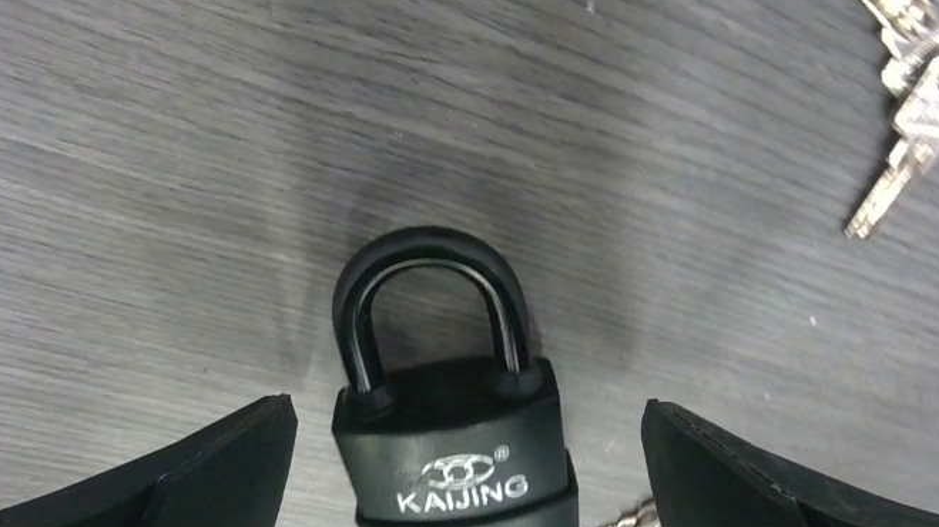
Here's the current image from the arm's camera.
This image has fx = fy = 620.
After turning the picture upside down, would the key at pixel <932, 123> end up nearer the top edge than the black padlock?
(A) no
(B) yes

(A) no

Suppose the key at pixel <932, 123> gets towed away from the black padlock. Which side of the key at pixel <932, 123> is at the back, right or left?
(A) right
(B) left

(B) left

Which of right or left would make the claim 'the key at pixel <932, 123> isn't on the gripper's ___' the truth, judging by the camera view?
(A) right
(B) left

(B) left

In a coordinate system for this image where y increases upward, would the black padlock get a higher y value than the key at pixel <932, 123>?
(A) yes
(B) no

(B) no

